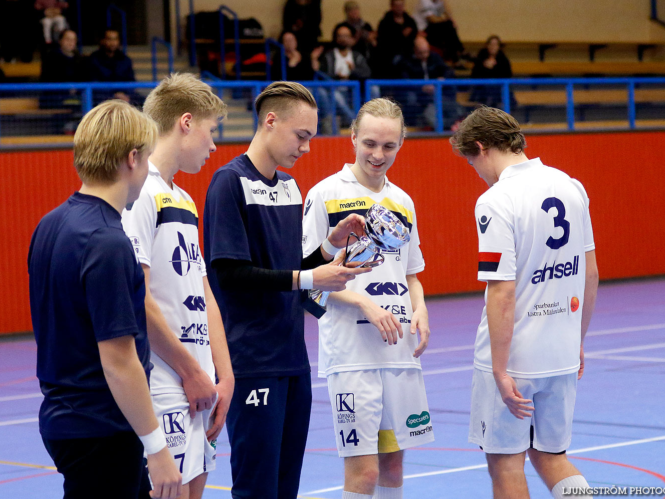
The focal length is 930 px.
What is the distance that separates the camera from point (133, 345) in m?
2.65

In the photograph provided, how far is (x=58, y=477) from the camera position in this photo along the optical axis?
6.08 m

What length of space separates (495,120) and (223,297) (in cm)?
144

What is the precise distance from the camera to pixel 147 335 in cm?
305

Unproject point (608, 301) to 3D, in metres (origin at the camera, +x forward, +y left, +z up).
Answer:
(14.81, -4.39, -0.83)

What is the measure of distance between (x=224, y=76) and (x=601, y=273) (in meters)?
7.88

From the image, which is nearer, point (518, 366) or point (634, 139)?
point (518, 366)

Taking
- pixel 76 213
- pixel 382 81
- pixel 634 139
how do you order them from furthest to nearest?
pixel 634 139 → pixel 382 81 → pixel 76 213

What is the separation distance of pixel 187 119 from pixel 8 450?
4.31 meters

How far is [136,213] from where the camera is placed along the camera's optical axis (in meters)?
3.29

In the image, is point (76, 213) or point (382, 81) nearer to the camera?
point (76, 213)

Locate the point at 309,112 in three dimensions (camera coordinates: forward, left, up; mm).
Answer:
(3877, 95, 570)

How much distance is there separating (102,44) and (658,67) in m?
13.6

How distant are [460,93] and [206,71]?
4.57 metres

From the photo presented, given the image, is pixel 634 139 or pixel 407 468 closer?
pixel 407 468

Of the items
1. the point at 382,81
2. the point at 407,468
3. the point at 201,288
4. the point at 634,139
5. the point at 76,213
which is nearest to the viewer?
the point at 76,213

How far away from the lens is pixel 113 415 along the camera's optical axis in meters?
2.72

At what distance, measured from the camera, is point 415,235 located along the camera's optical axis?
15.5 feet

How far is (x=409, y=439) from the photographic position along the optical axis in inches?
170

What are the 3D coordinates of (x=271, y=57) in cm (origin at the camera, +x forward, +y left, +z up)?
(1713, 112, 352)

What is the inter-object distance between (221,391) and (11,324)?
32.9ft

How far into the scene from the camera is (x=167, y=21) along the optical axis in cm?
1765

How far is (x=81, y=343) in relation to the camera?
8.83 ft
